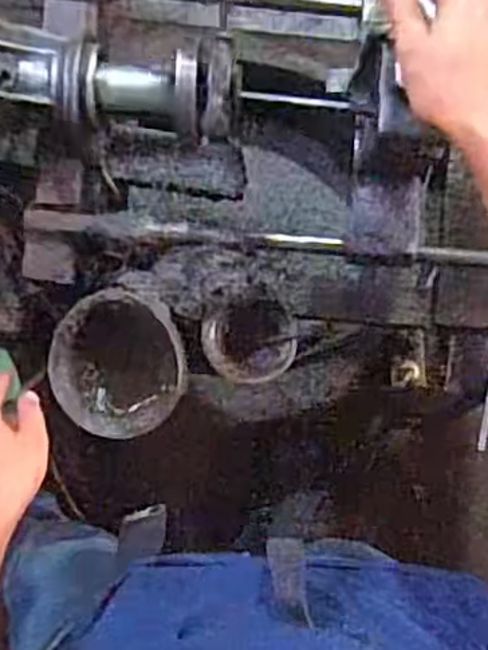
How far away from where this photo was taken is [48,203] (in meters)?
0.69

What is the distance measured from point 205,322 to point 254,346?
0.173 feet

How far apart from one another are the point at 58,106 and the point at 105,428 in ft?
0.90

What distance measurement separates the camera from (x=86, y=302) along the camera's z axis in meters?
0.70

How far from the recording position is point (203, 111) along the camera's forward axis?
0.62 meters

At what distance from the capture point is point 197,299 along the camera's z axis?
27.47 inches

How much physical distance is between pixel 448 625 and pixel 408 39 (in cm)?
35.9

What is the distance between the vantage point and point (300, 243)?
68.7cm

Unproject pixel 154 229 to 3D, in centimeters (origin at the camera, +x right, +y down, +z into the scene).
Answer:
(-7.3, -7.8, 68.2)

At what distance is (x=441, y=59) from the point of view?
46.2 cm

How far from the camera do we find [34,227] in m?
0.68

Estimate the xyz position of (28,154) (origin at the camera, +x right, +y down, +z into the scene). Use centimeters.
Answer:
(-18.1, -14.3, 69.9)

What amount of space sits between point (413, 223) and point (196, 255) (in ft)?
0.60

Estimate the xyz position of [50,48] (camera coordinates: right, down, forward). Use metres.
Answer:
(-0.147, -0.210, 0.635)

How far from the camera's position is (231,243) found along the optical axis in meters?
0.69

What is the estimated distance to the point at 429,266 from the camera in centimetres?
74.9

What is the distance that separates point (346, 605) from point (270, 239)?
0.31 m
